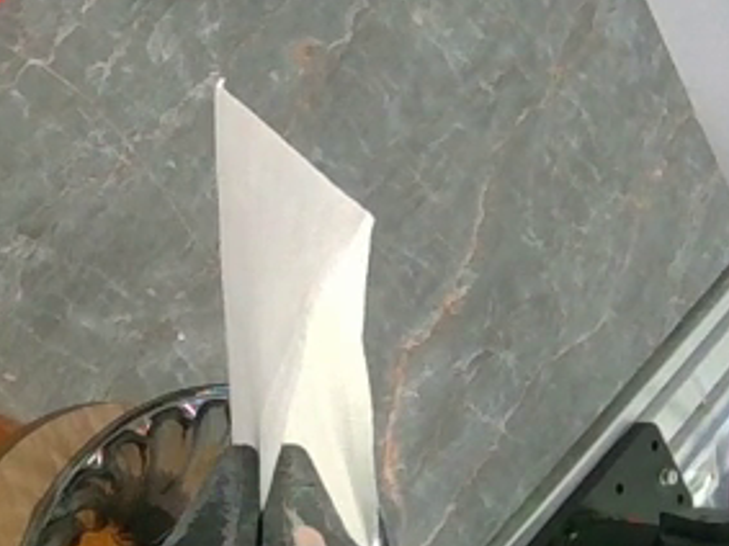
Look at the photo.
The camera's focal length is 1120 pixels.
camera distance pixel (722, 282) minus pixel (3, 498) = 17.9 inches.
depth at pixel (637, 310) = 26.9 inches.
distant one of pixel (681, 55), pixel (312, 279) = Pixel (681, 55).
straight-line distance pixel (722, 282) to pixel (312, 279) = 25.1 inches.
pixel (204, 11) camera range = 20.0 inches.
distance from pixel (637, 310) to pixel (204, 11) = 12.8 inches.
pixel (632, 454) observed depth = 25.7 inches.
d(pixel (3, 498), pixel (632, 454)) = 17.6 inches.
